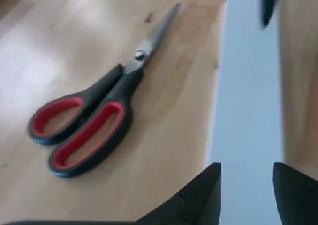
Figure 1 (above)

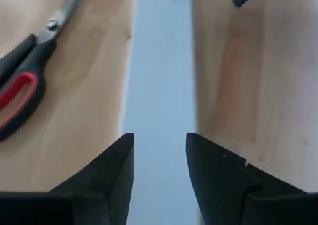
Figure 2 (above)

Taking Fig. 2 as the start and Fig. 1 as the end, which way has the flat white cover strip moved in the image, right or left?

right

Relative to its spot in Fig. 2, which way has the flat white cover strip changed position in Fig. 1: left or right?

right

